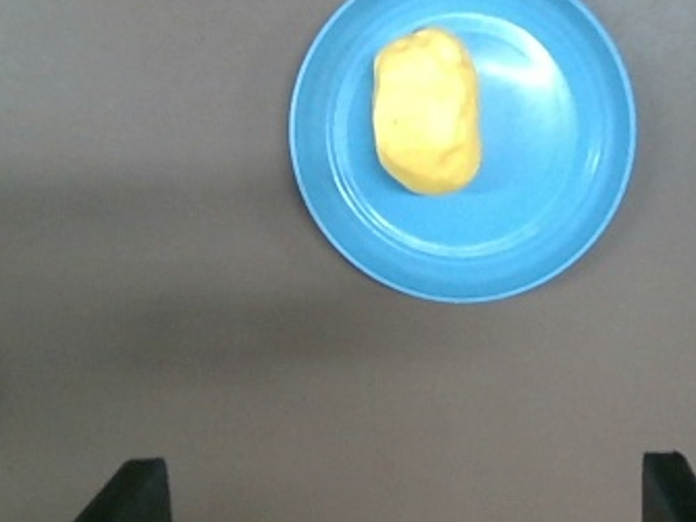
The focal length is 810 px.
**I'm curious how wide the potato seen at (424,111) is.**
approximately 5.7 cm

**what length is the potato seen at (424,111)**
approximately 9.0 cm

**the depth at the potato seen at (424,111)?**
approximately 42.6 cm

